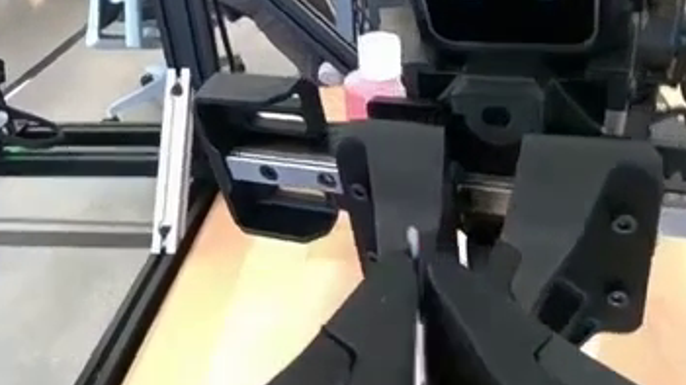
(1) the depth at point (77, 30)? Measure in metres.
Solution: about 3.358 m
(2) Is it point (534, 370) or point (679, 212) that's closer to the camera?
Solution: point (534, 370)
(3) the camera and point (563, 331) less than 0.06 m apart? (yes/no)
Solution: no
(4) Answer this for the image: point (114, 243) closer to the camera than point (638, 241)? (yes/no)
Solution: no
